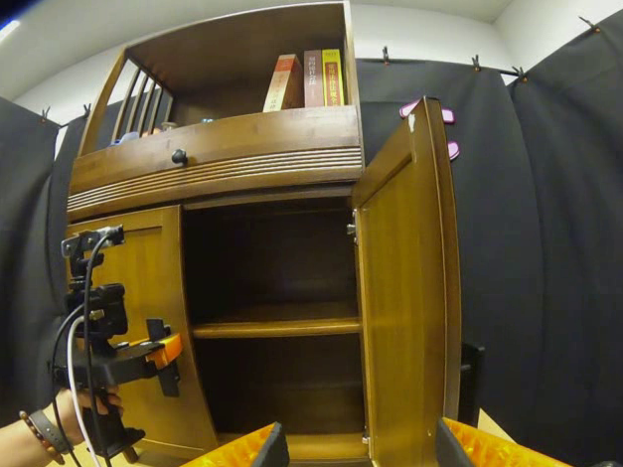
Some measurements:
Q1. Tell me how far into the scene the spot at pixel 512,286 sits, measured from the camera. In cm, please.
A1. 91 cm.

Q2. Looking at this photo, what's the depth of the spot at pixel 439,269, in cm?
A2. 17 cm.

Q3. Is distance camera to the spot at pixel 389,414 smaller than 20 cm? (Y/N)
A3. N.

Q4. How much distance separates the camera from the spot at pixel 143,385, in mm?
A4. 479 mm.

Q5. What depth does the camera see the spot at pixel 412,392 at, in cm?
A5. 23 cm.

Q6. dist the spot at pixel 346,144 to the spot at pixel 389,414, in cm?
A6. 44 cm.

